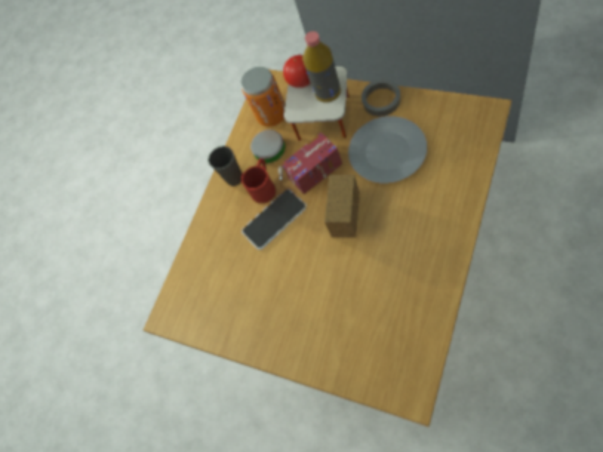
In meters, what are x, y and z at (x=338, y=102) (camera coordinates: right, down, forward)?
(0.088, -0.293, 1.352)

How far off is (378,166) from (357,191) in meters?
0.093

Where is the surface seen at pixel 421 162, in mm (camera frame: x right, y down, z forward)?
(281, -150, 1331)

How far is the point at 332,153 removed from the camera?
1334mm

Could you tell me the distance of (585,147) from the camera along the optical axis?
6.398 ft

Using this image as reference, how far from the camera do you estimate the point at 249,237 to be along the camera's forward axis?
1.360m

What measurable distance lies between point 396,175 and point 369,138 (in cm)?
13.0

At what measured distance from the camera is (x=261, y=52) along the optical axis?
97.70 inches

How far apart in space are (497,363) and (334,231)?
2.587 ft

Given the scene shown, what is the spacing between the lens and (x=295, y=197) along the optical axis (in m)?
1.377

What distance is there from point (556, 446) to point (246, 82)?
1304 mm

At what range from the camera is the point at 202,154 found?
232.0 centimetres

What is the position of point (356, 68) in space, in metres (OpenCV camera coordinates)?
(0.187, -0.535, 1.936)

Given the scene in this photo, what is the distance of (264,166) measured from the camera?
141.0cm

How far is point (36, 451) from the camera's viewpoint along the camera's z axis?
1.945m

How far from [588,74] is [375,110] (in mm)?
1107

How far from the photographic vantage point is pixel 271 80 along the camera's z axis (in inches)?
54.21

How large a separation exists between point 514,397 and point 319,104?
103.4cm
